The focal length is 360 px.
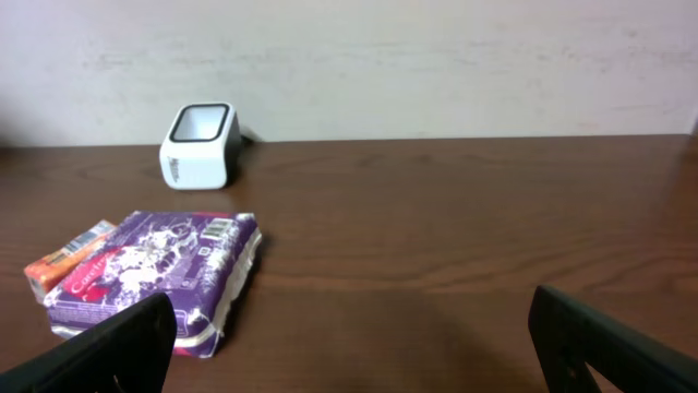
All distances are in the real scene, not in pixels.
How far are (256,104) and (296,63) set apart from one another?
9.5cm

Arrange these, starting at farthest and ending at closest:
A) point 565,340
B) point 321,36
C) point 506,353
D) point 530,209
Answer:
point 321,36 > point 530,209 > point 506,353 > point 565,340

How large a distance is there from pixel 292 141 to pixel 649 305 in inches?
19.87

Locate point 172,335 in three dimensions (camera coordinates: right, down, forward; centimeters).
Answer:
(-4.6, 3.8, 9.4)

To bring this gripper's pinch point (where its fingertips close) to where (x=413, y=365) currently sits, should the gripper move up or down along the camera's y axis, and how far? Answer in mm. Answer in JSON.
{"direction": "down", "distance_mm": 88}

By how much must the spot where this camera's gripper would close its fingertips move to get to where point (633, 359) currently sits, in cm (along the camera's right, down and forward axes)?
(5.3, -0.5, -3.0)

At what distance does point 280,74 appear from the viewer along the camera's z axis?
55.1 cm

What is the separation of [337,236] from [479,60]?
13.88 inches

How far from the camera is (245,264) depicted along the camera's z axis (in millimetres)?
312

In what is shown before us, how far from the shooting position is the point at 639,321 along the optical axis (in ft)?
0.906

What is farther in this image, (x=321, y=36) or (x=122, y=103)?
(x=122, y=103)

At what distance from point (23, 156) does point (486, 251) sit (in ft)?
2.482

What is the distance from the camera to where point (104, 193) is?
1.604 feet

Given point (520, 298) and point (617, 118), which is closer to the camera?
point (520, 298)

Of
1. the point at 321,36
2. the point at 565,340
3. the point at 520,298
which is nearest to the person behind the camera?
the point at 565,340

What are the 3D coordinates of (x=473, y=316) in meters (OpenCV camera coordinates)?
(0.105, 0.099, 0.289)

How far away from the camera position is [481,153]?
21.29 inches

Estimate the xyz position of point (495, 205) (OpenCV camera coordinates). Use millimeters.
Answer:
(179, 13, 421)

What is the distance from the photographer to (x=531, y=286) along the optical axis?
0.312 m

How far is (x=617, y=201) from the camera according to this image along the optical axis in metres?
0.416

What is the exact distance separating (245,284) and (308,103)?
33.7 cm

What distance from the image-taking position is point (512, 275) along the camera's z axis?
32.5cm

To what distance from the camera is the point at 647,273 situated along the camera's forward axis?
31.8cm

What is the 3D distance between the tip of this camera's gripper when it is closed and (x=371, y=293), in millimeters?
227

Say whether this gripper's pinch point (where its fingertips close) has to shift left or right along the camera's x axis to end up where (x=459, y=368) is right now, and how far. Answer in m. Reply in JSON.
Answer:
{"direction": "right", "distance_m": 0.082}

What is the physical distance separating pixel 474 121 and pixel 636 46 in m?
0.241

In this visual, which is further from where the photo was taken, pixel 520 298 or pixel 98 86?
pixel 98 86
